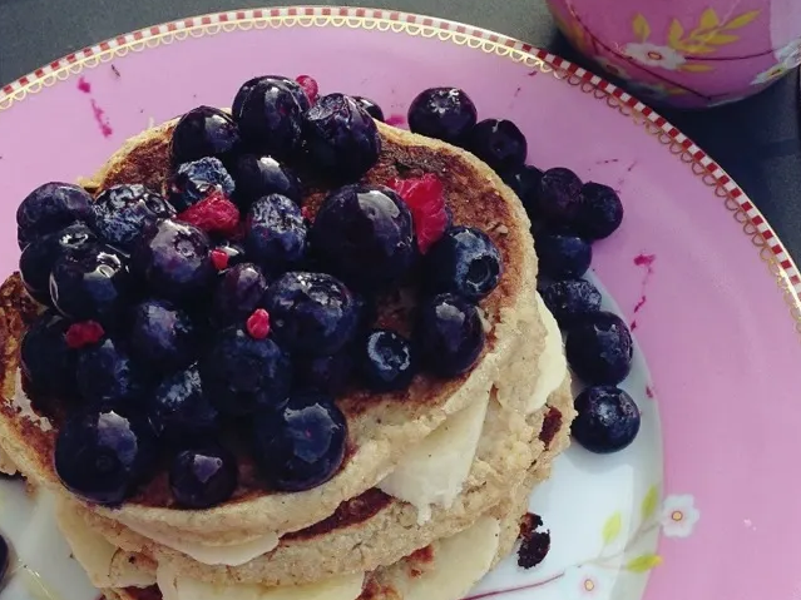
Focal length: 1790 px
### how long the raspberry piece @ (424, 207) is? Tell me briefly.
1.1 cm.

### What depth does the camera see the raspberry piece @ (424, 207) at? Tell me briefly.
I'd estimate 29.1 cm.

